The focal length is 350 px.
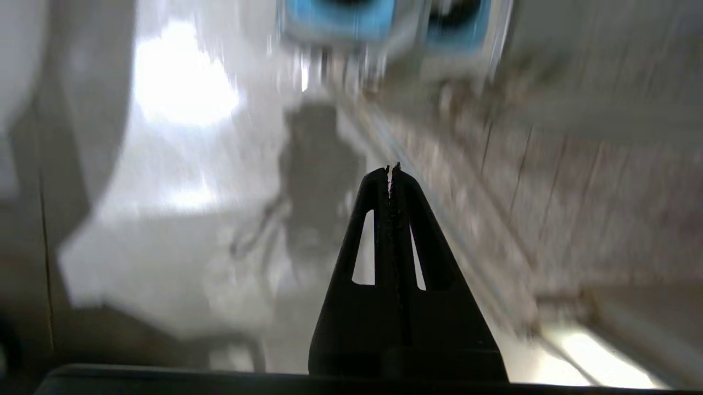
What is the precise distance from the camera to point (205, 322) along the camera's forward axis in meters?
0.545

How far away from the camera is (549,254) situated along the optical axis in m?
0.707

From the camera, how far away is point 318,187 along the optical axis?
21.48 inches

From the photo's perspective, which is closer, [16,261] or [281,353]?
[16,261]

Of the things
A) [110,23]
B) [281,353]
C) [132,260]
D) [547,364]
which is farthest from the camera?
[547,364]

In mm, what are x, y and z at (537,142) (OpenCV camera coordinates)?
(327, -96, 624)

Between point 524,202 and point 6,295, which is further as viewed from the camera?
point 524,202

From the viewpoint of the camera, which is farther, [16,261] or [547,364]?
[547,364]

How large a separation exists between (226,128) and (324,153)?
0.144m

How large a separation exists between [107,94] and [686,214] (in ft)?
3.679

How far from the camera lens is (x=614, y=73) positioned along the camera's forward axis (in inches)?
24.47

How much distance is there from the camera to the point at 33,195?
440mm

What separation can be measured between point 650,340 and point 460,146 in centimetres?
56.2

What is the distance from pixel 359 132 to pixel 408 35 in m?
0.221

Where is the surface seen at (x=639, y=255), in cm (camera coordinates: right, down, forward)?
(64.4, 13.4, 78.5)

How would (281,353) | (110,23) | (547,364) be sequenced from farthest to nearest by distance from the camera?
(547,364), (281,353), (110,23)

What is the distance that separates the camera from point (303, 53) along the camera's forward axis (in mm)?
484

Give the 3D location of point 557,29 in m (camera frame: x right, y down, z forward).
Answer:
(0.331, -0.271, 0.567)

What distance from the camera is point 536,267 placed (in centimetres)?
70.8

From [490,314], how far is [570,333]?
210 millimetres

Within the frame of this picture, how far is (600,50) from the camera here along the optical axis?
59.9cm

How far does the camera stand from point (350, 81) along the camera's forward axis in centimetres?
47.1

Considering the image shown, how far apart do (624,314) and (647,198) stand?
247 mm
